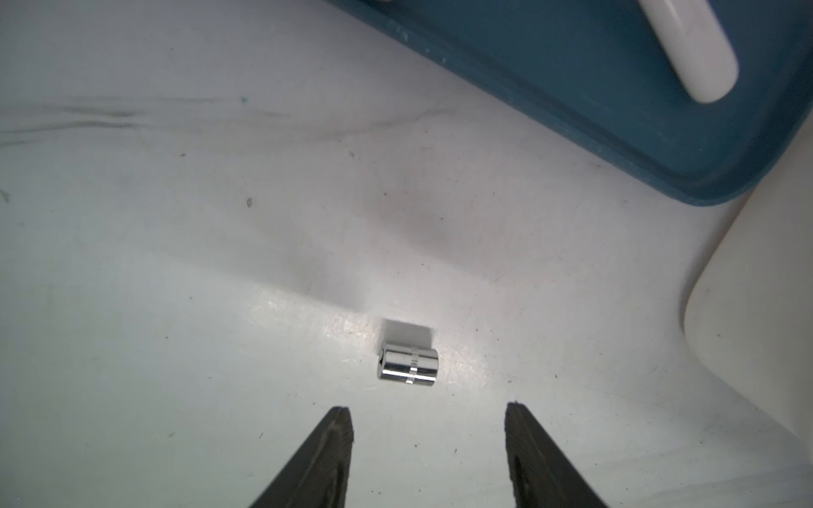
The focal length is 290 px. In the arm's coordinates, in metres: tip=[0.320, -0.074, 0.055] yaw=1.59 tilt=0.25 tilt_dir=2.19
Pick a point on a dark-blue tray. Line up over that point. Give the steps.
Dark-blue tray: pixel (571, 59)
Going straight down, the gripper lands at: (401, 351)
Gap right in the picture ~ 0.066 m
Gap up in the picture ~ 0.108 m
Picture right, in the arm's axes = (cos(yaw), sin(yaw)) = (cos(1.59), sin(1.59)) = (-0.019, 1.000)
Picture up, in the arm's axes = (-sin(yaw), cos(yaw)) = (-1.000, -0.019)
Move = gap right * picture right + gap up * picture up = 0.066 * (-0.019, 1.000) + 0.108 * (-1.000, -0.019) = (-0.109, 0.064) m
Goal = tip + move = (0.320, -0.074) + (-0.109, 0.064) = (0.211, -0.010) m
Distance to move = sqrt((-0.109)**2 + 0.064**2) = 0.126 m
Lined up before moving (within 0.02 m)? 0.126 >= 0.02, so no
